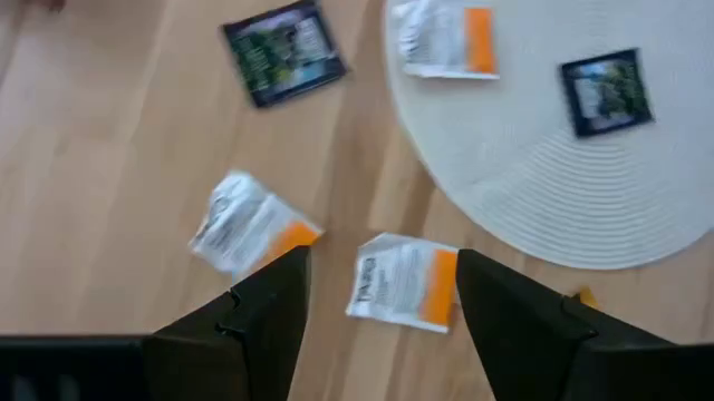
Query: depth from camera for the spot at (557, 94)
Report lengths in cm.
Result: 29.7
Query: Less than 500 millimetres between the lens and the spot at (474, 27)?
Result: yep
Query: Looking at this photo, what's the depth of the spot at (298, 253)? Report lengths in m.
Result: 0.099
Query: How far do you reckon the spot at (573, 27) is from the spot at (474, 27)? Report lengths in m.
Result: 0.093
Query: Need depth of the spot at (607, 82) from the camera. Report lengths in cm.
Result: 30.0
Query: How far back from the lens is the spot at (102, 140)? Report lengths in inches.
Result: 9.6
